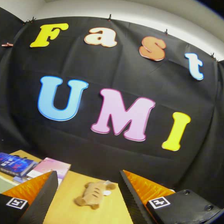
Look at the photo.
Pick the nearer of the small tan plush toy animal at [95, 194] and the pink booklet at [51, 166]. The small tan plush toy animal
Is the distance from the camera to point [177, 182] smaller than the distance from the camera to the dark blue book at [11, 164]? Nope
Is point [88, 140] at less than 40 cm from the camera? Nope
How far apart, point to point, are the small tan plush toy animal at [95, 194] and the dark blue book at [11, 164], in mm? 484 mm
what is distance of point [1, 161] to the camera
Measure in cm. 45.5 cm
